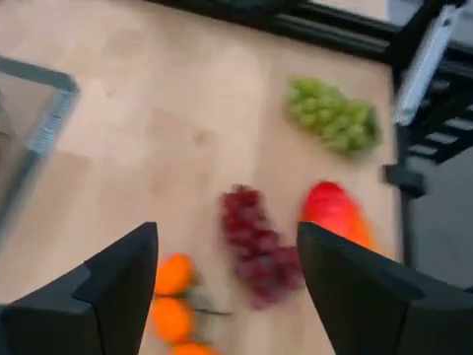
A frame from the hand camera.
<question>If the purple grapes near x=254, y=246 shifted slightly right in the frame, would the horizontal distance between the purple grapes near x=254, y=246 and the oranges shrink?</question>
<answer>No</answer>
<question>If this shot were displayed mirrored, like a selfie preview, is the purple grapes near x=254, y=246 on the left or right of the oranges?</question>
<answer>Left</answer>
